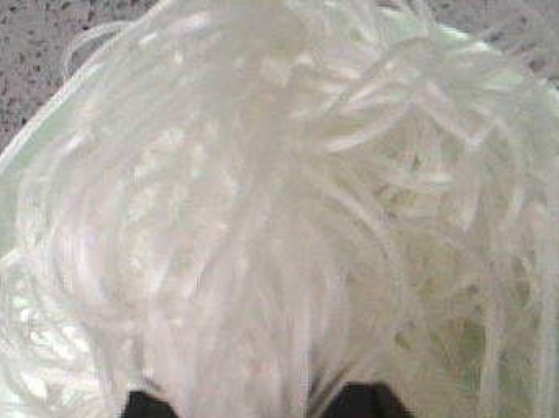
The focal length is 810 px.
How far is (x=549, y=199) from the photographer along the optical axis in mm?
171

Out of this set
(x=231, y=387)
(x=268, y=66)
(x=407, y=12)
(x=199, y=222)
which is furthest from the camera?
(x=407, y=12)

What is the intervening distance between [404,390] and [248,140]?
49 millimetres

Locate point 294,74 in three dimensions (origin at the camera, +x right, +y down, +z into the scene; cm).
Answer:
(0.3, -2.4, 14.6)

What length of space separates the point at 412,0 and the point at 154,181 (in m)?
0.12

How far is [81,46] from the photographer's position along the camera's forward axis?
0.772 ft

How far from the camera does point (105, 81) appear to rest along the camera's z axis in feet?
0.58

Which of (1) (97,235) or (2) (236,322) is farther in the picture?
(1) (97,235)

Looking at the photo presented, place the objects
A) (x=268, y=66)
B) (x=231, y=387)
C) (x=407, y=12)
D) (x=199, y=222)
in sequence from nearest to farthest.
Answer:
1. (x=231, y=387)
2. (x=199, y=222)
3. (x=268, y=66)
4. (x=407, y=12)

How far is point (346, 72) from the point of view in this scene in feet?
0.50

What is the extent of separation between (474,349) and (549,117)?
2.31 inches

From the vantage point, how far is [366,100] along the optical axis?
15.0cm

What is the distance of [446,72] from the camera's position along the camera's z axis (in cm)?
16.8

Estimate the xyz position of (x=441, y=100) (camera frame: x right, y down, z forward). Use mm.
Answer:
(32, -21, 160)

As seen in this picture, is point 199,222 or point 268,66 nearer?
point 199,222

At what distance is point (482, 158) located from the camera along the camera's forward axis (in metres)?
0.16

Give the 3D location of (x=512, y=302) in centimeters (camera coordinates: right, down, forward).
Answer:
(4.6, 1.9, 16.4)

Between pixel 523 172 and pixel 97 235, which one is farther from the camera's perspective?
pixel 523 172

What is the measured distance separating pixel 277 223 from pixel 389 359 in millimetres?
30

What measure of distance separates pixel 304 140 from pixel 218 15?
3.4cm

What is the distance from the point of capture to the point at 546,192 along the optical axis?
0.560 feet

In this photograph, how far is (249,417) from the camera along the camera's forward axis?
0.322 feet

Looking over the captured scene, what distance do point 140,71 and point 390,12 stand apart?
6.9 cm
